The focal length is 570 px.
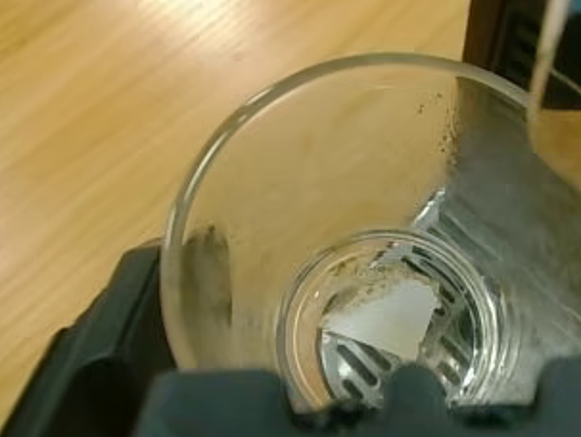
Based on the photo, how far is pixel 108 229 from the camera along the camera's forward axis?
0.734ft

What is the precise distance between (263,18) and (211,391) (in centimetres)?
22.1

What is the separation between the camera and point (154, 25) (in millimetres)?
259

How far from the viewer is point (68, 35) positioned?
0.263m

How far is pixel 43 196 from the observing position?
23.3cm

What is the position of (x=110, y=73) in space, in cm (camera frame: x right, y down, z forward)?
(-7.1, -5.8, 25.2)

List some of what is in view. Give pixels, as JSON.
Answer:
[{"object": "tumbler", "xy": [392, 275]}]

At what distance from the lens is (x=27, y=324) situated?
213 mm

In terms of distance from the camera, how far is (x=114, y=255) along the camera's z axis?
21.9cm

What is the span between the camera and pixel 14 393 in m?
0.204

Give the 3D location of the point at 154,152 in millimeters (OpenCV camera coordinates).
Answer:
(-51, -25, 234)

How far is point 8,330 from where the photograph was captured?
213 mm
